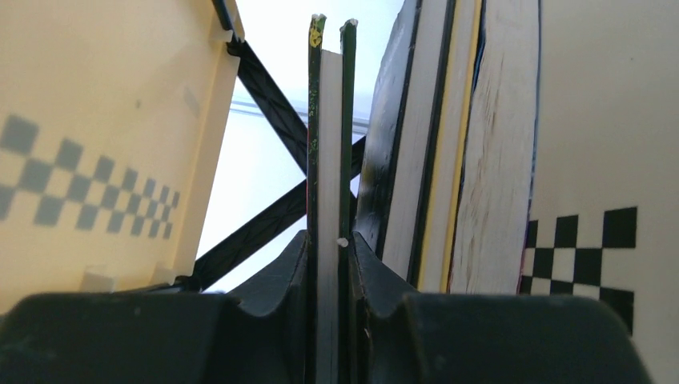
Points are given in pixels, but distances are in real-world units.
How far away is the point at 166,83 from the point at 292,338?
0.679 feet

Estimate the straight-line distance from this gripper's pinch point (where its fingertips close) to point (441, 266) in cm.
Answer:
5.1

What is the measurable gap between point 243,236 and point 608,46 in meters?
0.27

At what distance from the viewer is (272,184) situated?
760 mm

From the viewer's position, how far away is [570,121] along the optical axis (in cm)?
13.6

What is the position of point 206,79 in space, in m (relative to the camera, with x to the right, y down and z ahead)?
(-0.108, -0.098, 0.288)

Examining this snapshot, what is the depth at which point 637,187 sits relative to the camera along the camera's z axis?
10.0 cm

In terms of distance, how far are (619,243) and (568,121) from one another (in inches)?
2.24

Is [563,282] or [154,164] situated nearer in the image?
[563,282]

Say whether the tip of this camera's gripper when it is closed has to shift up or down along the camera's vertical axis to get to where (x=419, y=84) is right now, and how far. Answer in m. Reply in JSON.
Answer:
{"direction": "up", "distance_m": 0.069}

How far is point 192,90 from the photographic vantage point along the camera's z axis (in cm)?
26.4

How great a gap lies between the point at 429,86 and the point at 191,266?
231 millimetres

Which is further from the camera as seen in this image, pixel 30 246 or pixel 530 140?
pixel 530 140

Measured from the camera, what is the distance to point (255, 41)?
1.834 ft

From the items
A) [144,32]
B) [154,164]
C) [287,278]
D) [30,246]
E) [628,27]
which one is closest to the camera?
[287,278]

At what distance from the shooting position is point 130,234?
0.680 ft

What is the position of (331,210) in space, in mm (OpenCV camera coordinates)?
(-1, 5, 116)

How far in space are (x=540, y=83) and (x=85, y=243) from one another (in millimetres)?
231

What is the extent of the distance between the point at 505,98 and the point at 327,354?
0.445ft

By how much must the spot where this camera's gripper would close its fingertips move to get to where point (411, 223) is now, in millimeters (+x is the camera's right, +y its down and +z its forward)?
(36, -6, 2)

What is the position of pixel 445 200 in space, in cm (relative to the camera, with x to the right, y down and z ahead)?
(4.9, 0.2, 15.3)

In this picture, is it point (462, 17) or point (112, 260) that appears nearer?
point (462, 17)

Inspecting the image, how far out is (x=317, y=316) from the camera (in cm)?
11.5

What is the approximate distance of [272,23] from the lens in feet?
1.66

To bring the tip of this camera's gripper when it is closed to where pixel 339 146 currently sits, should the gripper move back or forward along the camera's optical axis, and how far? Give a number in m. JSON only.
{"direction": "back", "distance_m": 0.034}

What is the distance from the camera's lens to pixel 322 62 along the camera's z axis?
11.2cm

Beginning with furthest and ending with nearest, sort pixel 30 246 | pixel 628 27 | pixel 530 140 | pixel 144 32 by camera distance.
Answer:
pixel 144 32, pixel 530 140, pixel 30 246, pixel 628 27
